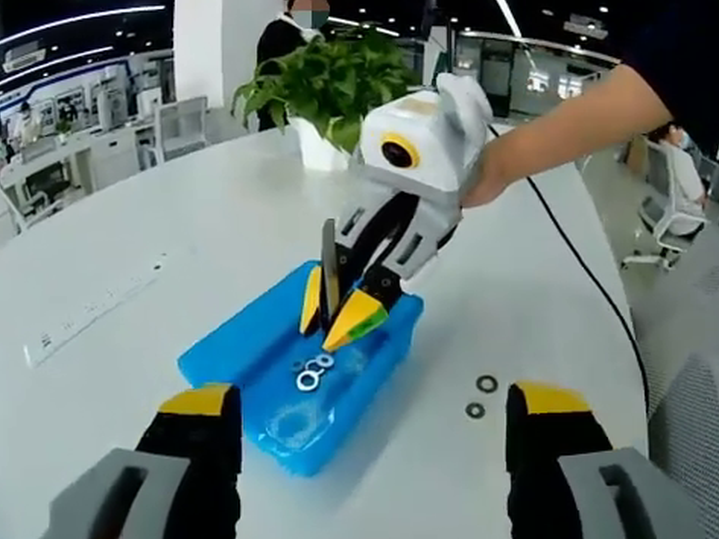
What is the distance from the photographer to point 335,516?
16.1 cm

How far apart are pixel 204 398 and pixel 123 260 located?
448mm

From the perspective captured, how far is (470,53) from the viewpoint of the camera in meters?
4.66

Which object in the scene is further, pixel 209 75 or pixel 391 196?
pixel 209 75

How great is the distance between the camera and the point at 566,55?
3786 mm

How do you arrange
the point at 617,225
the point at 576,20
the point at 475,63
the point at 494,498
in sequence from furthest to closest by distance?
1. the point at 475,63
2. the point at 576,20
3. the point at 617,225
4. the point at 494,498

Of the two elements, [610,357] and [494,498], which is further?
[610,357]

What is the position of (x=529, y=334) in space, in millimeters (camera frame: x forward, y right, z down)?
(291, 172, 70)

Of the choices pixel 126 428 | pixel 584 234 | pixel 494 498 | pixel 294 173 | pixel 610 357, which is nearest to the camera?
pixel 494 498

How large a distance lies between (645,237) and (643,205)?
0.81 meters

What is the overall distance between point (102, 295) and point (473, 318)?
0.46 metres

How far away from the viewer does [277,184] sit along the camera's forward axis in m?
0.65

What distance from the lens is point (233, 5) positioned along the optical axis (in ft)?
6.78

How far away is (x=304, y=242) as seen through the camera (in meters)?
0.45

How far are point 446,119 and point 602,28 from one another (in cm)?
611.2

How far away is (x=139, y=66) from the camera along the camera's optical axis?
3775 mm

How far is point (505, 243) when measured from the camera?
44.1cm

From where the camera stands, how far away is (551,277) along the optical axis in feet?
1.21

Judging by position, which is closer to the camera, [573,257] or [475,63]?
[573,257]

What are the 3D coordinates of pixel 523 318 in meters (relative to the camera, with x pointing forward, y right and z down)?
(0.312, 0.176, 0.055)

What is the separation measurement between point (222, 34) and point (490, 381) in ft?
10.64

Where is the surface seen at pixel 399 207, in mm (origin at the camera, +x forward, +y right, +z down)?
(242, 30, -48)

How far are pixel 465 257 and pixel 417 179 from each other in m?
0.24
